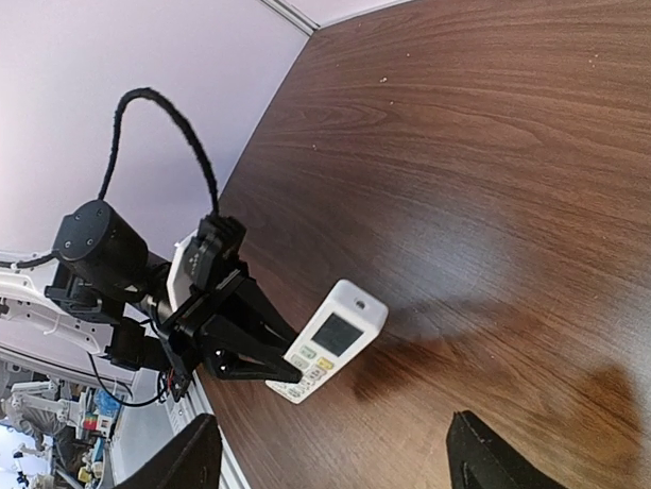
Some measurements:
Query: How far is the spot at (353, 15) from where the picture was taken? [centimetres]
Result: 62.6 centimeters.
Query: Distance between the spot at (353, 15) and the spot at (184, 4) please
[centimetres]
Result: 36.5 centimeters.
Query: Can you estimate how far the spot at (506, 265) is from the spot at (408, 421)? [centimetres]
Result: 14.3 centimeters.
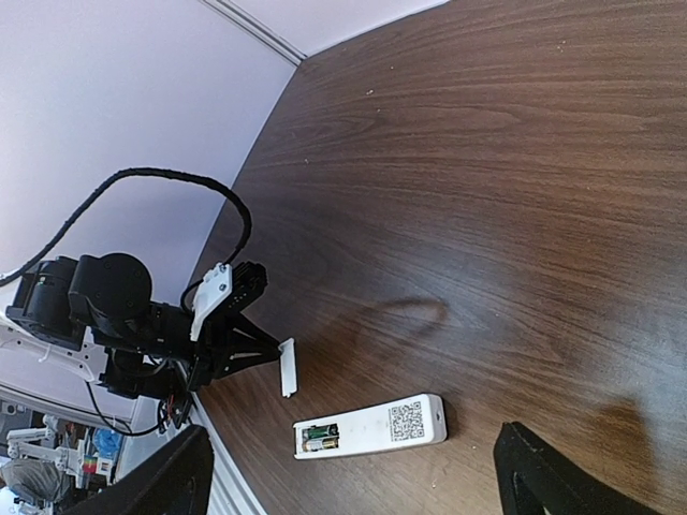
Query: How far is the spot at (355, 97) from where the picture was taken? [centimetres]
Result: 51.7 centimeters.
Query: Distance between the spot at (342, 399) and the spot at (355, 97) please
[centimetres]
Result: 42.3 centimeters.
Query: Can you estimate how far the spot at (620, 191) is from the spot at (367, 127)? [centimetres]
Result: 32.8 centimeters.
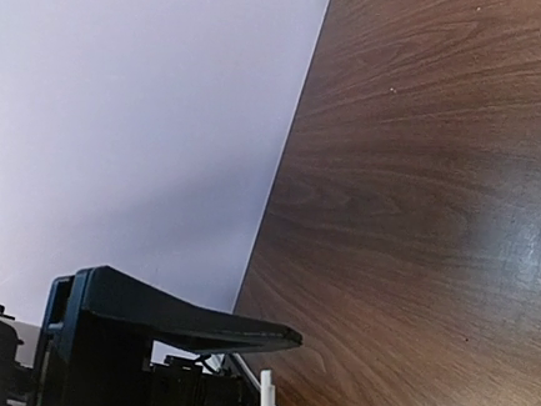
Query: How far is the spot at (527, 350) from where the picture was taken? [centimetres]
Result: 23.3 centimeters.
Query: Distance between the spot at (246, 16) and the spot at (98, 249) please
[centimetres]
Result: 49.8 centimeters.
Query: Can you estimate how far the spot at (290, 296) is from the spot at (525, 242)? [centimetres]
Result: 34.4 centimeters.
